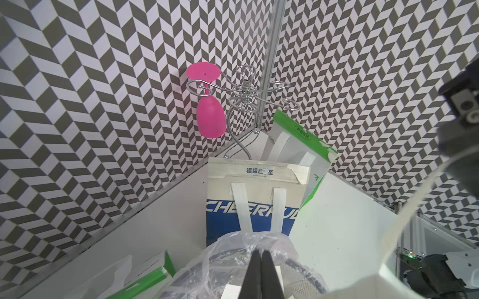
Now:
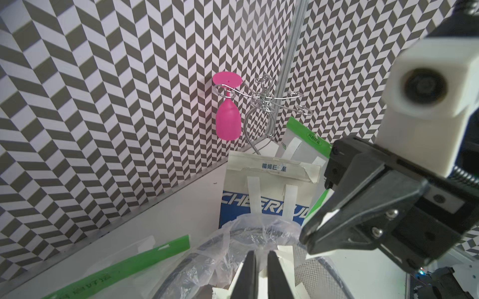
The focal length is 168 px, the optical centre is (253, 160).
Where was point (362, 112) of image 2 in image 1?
[353, 97]
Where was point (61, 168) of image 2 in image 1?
[16, 190]
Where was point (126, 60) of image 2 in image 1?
[75, 58]
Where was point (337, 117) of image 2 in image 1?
[327, 103]
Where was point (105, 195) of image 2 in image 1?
[79, 209]
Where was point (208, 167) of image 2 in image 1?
[194, 165]
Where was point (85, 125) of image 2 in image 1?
[37, 139]
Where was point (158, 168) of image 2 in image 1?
[137, 173]
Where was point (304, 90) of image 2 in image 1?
[292, 76]
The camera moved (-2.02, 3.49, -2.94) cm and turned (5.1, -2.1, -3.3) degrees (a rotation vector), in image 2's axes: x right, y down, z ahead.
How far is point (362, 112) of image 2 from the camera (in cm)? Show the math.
Match in image 1: (353, 97)
Lens distortion: small
With the camera's turn undone = (353, 97) rotated by (-5.1, 2.1, 3.3) degrees = (362, 118)
Disparity in y = 118 − 112 = 6 px, too small to triangulate
Depth by eye ≈ 63.4 cm
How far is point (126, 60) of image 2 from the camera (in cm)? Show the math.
Match in image 1: (75, 58)
Lens distortion: small, but non-square pixels can throw off triangulation
Depth by eye ≈ 31.5 cm
